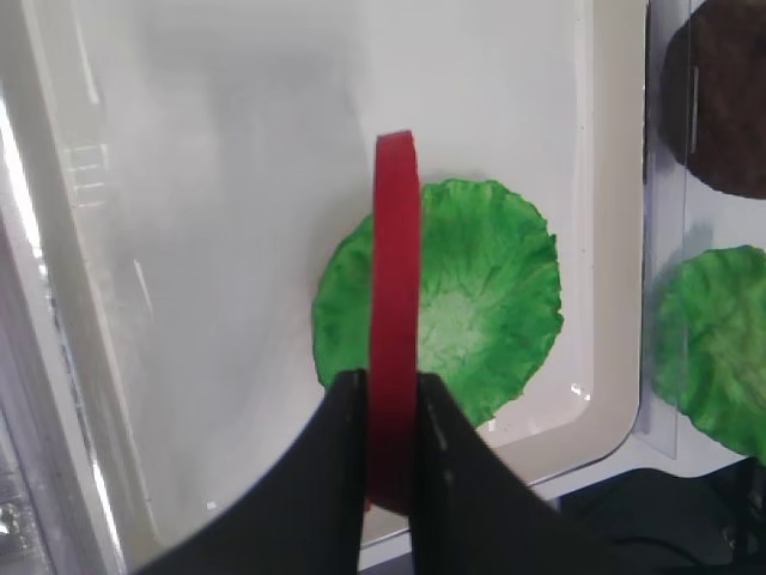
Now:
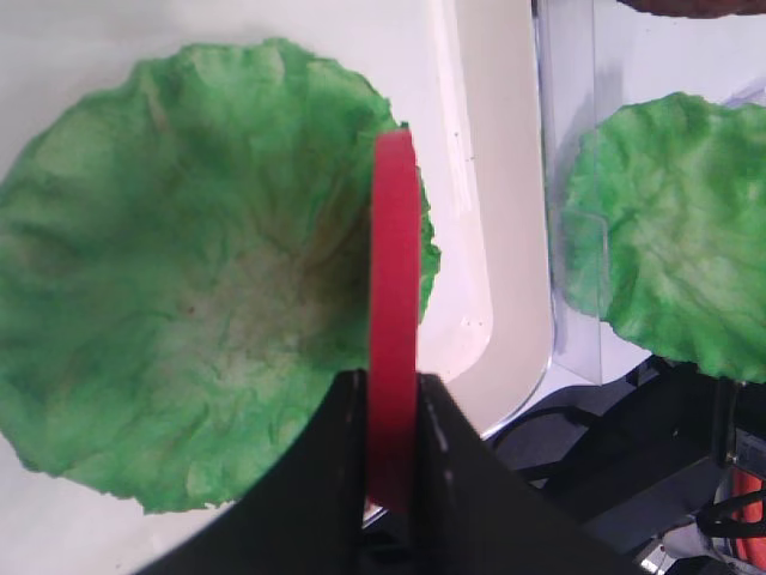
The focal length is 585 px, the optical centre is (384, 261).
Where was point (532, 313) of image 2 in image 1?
[623, 386]
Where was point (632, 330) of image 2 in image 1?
[707, 424]
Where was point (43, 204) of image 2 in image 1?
[368, 243]
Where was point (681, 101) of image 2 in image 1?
[749, 251]
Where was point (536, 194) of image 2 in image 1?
[635, 297]
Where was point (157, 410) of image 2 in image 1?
hidden
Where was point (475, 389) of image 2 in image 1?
[572, 437]
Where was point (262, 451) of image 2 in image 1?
hidden
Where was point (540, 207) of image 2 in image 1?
[637, 307]
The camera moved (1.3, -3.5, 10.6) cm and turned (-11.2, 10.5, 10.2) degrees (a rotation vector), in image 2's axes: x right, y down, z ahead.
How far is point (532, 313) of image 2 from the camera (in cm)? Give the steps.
Same point in image 1: (623, 386)
Lens distortion: small
Without the rotation = (623, 386) rotated by (11.2, -10.5, -10.2) degrees = (510, 235)
Disparity in y = 235 - 313 = -78 px
Pixels from centre = 235 - 261 = -26 px
Depth = (focal length * move down - pixels from centre * move ahead) / disparity = (585 * (-3.5) - (-26) * 10.6) / (-78) = (-2047.5 - (-275.6)) / (-78) = -1771.9 / (-78) = 22.7 cm
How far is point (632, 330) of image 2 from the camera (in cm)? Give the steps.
Same point in image 1: (707, 424)
Lens distortion: small
Without the rotation = (707, 424) rotated by (11.2, -10.5, -10.2) degrees = (584, 254)
Disparity in y = 254 - 330 = -76 px
Pixels from centre = 254 - 261 = -7 px
Depth = (focal length * move down - pixels from centre * move ahead) / disparity = (585 * (-3.5) - (-7) * 10.6) / (-76) = (-2047.5 - (-74.2)) / (-76) = -1973.3 / (-76) = 26.0 cm
